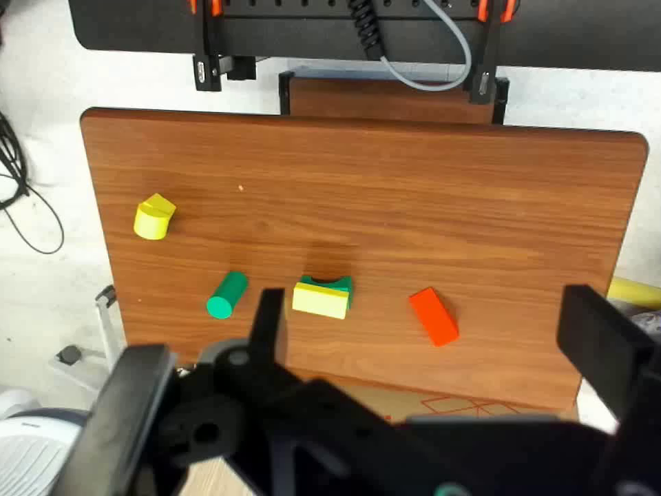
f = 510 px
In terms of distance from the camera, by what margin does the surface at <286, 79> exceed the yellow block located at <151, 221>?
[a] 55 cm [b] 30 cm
[a]
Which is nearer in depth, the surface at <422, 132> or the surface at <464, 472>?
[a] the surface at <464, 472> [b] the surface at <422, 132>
[a]
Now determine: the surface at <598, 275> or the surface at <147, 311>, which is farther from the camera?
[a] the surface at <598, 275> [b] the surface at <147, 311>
[b]
